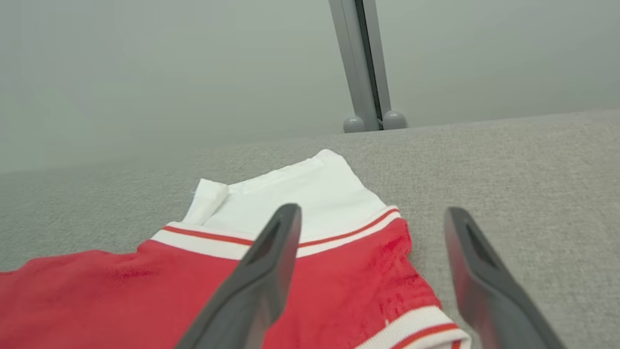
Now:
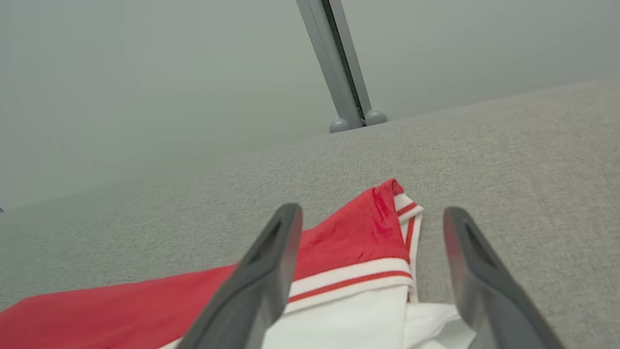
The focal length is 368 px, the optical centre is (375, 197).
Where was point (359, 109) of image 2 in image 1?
[378, 109]
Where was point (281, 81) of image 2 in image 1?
[298, 69]
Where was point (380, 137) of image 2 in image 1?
[409, 144]
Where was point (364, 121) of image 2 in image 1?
[381, 122]
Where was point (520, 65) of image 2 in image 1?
[556, 81]
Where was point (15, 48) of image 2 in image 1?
[15, 2]
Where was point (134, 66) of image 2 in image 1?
[141, 35]
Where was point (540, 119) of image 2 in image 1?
[602, 146]
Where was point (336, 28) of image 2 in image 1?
[364, 19]
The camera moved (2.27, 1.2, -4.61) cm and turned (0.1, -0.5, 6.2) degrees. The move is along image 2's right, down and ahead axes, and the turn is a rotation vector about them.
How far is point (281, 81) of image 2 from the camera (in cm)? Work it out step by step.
In image 1: (298, 69)
Lens distortion: small
With the camera's turn undone = (298, 69) rotated by (-0.1, 0.5, -6.2) degrees = (288, 79)
Parallax in x = 288 - 281 = 7 px, too small to triangulate
Depth: about 64.4 cm
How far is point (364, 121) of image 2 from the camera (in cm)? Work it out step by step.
In image 1: (381, 122)
Lens distortion: small
With the camera's turn undone = (381, 122) rotated by (-0.1, 0.5, -6.2) degrees = (376, 122)
Parallax in x = 376 - 364 = 12 px
Pixels from centre = 376 - 375 = 1 px
Depth = (focal length * move right - pixels from centre * move ahead) / parallax = (368 * 2.27 - 1 * (-4.61)) / 12 = (835.36 - (-4.61)) / 12 = 839.97 / 12 = 70.0 cm
